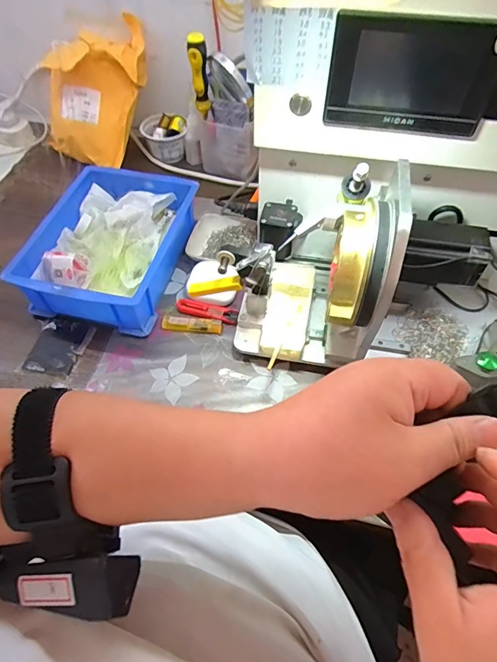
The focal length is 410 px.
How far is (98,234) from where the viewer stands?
2.005 feet

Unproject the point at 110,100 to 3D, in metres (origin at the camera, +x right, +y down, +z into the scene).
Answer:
(-0.231, -0.383, 0.721)

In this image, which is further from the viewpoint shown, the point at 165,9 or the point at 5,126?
the point at 5,126

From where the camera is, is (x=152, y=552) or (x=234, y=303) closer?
(x=152, y=552)

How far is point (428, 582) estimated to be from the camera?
173 millimetres

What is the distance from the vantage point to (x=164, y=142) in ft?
2.448

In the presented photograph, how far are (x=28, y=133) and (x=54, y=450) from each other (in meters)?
0.820

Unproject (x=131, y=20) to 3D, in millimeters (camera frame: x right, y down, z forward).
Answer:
(-176, -463, 653)

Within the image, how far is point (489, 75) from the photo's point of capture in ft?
1.163

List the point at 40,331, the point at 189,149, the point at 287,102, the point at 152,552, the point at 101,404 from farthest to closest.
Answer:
the point at 189,149, the point at 40,331, the point at 287,102, the point at 152,552, the point at 101,404

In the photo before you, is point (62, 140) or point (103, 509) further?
point (62, 140)

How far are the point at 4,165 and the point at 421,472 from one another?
0.887 meters

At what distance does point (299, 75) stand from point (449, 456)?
35.0cm

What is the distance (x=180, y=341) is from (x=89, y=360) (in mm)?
118

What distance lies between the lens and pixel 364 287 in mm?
354

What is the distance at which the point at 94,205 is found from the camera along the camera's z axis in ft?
2.094

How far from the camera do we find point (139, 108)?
73.2 centimetres

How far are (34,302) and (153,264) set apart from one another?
0.571 ft

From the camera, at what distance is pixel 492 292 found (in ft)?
1.824

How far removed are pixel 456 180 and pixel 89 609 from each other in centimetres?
51.5

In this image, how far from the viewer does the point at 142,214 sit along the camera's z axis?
1.916ft

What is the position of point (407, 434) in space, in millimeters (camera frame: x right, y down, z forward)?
(70, 46, 181)

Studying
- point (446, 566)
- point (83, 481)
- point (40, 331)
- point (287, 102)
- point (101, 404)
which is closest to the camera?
point (446, 566)
